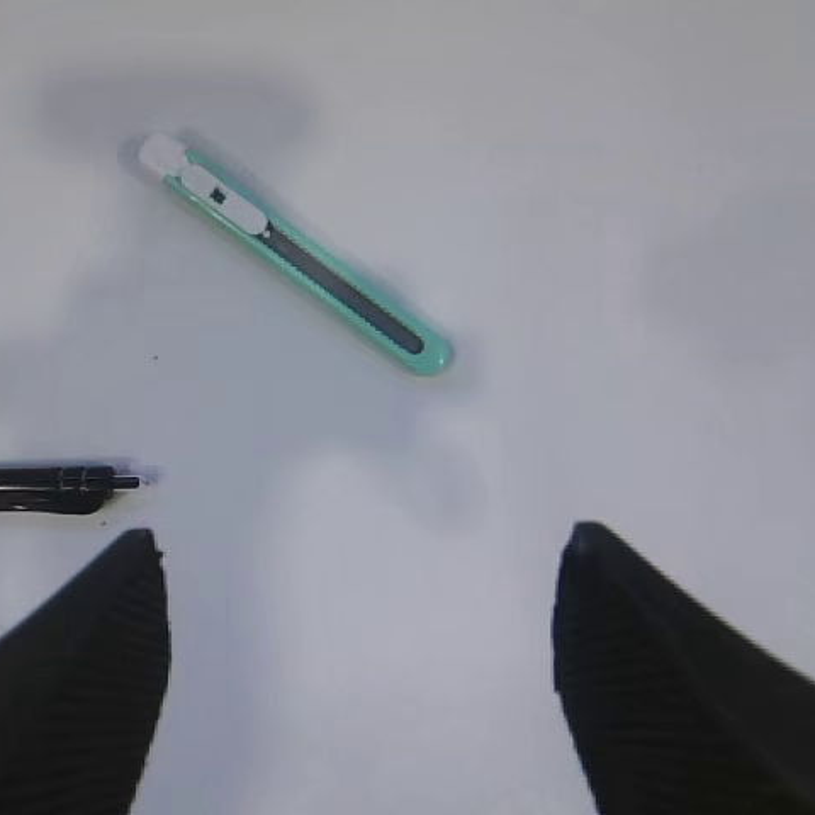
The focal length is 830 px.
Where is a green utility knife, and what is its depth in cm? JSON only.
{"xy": [182, 168], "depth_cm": 28.6}
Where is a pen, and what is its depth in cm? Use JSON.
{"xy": [61, 491], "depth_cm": 27.7}
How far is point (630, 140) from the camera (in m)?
0.303
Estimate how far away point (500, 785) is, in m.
0.281
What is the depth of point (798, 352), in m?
0.297
